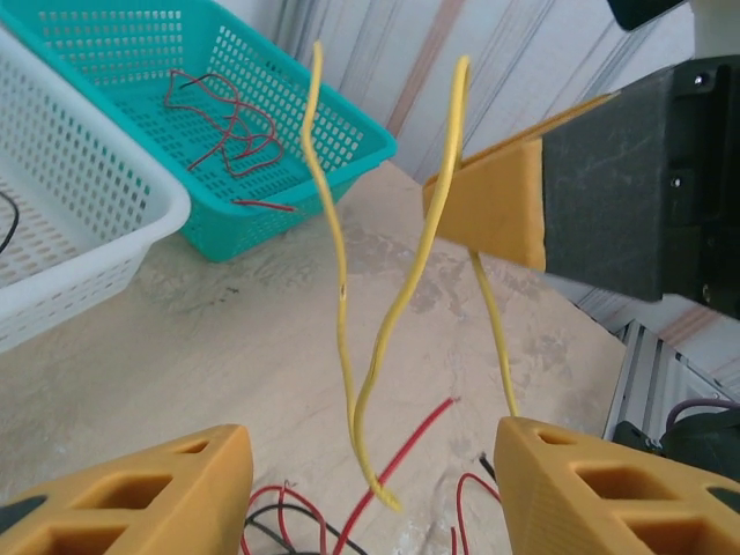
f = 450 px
| pixel (78, 189) or pixel (515, 377) farther away | pixel (515, 377) |
| pixel (120, 206) or pixel (581, 274) farther away | pixel (120, 206) |
| pixel (553, 231) or pixel (175, 517) farther away | pixel (553, 231) |
